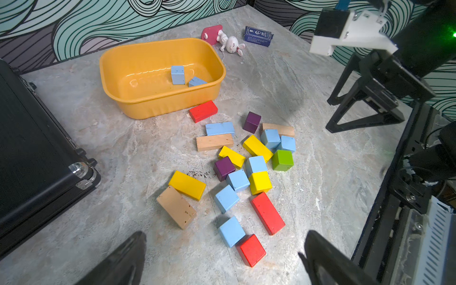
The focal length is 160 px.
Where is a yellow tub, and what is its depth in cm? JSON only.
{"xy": [135, 66], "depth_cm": 38.8}
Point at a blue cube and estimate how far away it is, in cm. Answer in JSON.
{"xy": [231, 232], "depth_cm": 23.7}
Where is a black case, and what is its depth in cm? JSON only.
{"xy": [49, 175], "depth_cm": 20.9}
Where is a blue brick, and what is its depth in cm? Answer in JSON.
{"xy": [178, 75], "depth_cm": 38.4}
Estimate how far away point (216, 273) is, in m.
0.236
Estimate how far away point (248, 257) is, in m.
0.225
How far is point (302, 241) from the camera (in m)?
0.273
